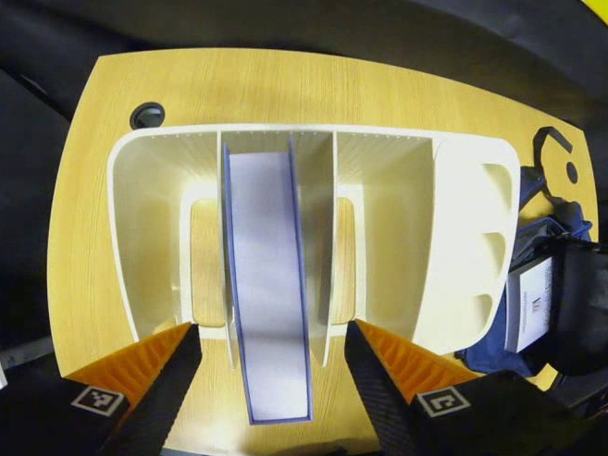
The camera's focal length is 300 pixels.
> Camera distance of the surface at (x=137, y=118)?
14.1 inches
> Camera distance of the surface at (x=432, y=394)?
2.9 inches
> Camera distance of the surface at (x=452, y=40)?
12.3 inches
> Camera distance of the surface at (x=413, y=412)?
2.8 inches
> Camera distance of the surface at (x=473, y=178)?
8.8 inches
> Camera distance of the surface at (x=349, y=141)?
8.7 inches
